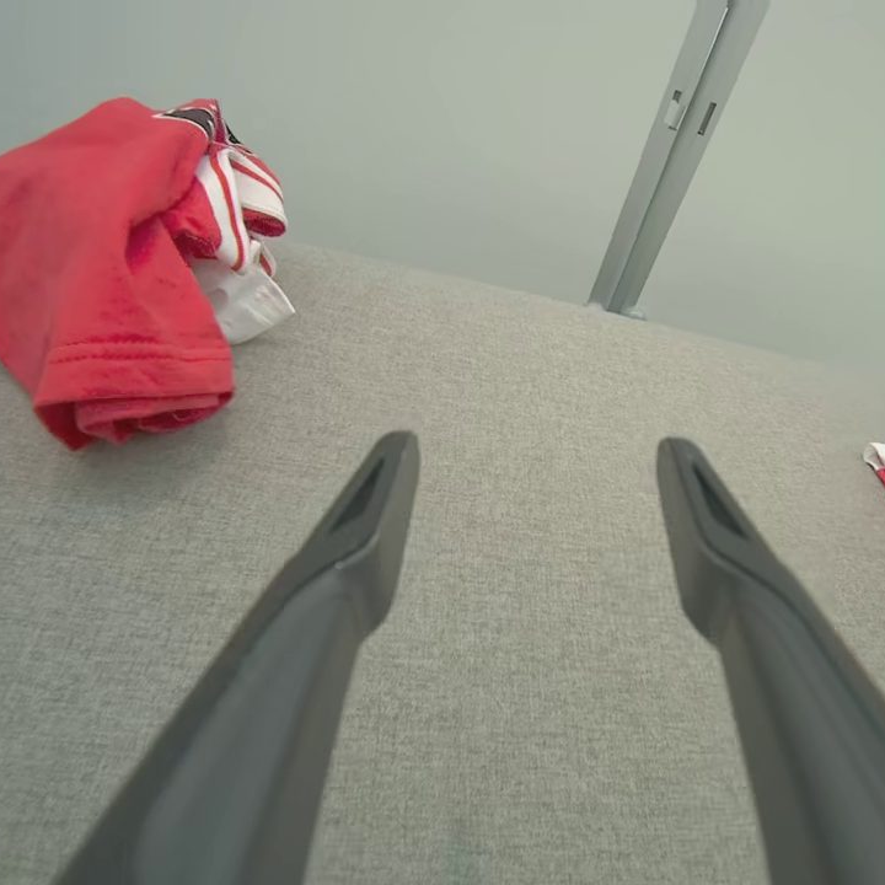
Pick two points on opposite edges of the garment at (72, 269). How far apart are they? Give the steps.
Actual size ≈ 11.3 cm
Edges: (15, 376), (156, 112)
Size in the image = sqrt((156 - 15)^2 + (376 - 112)^2) = 299 px
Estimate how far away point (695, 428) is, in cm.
33.0
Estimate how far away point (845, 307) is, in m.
0.790
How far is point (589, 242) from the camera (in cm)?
67.6
